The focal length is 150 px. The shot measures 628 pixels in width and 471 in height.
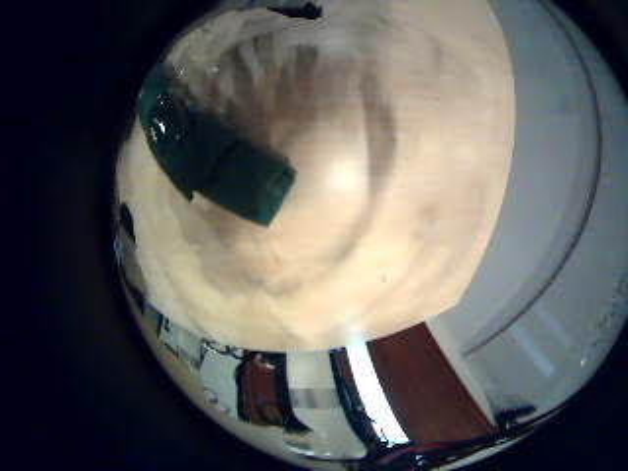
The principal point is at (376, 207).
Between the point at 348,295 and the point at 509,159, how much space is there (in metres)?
0.237

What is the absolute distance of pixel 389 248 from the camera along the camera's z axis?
0.400ft

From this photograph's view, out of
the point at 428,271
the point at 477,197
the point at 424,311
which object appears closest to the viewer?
the point at 477,197

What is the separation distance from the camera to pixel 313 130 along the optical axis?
0.234ft

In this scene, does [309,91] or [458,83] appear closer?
[309,91]

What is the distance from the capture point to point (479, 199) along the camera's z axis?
0.138 metres

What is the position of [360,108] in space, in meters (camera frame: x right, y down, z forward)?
(-0.010, -0.056, 0.074)

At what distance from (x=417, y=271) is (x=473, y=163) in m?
0.123

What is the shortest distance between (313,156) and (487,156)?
0.498 ft

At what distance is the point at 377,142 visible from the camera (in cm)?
8.5

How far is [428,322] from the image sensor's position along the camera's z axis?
1075 mm

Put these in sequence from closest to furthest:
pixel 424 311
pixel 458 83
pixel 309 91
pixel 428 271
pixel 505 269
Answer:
pixel 309 91 < pixel 458 83 < pixel 428 271 < pixel 424 311 < pixel 505 269

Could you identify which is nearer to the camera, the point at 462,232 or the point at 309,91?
the point at 309,91

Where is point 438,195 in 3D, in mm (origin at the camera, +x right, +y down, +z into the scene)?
(51, -10, 116)

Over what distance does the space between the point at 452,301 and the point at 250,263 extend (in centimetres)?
32.1

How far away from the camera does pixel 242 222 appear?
0.076 meters

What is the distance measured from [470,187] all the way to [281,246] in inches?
6.56

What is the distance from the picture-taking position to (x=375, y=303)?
15.2 cm

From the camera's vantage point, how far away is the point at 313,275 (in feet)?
0.359

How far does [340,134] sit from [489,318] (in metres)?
1.114

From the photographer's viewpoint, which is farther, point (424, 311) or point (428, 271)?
point (424, 311)

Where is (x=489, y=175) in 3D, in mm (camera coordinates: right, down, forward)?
(118, -33, 129)

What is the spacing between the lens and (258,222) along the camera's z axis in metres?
0.063
